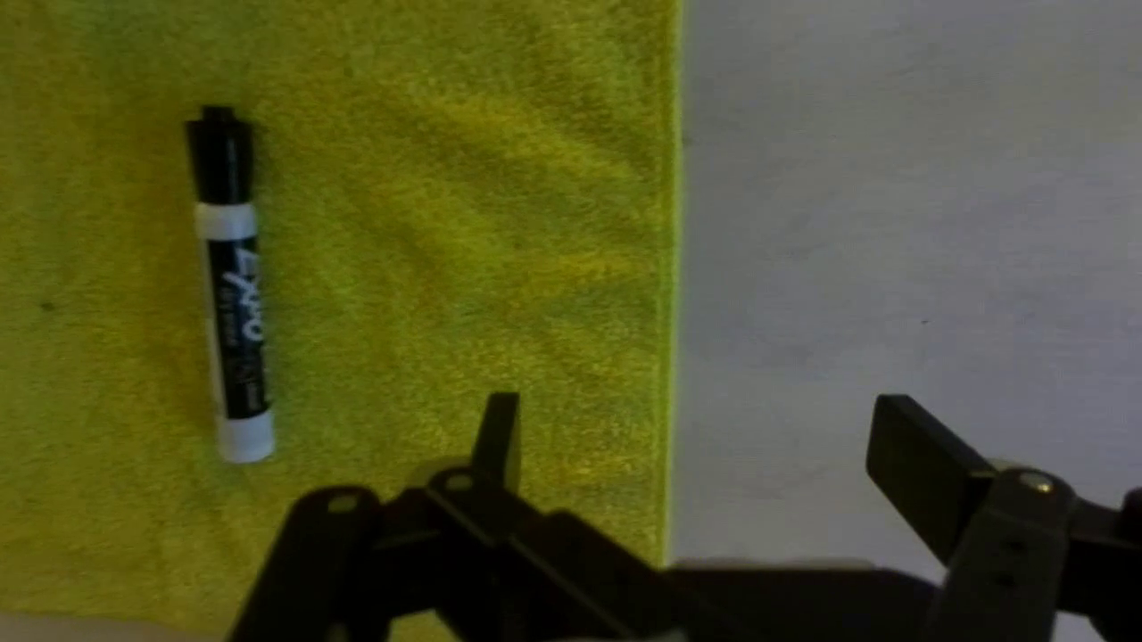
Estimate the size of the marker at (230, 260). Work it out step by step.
Real size ≈ 13.0 cm
Edge pixels: (216, 106), (250, 461)
Apparent size = sqrt((250 - 216)^2 + (461 - 106)^2) = 357 px
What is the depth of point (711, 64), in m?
0.19
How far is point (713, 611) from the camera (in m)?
0.08
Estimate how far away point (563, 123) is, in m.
0.20
